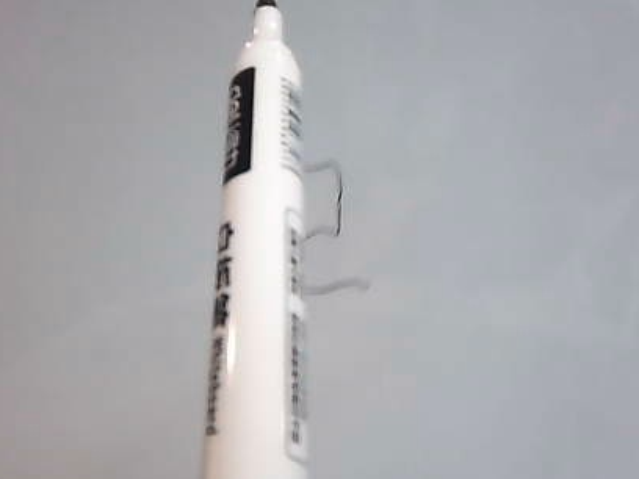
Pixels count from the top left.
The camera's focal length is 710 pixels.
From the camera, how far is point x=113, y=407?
90.1 centimeters
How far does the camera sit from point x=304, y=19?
66.1 centimeters
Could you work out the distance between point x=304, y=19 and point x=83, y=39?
24.9 centimeters
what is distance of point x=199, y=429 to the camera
85.9 centimeters
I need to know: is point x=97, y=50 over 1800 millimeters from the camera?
Nope
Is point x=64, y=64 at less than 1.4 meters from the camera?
Yep
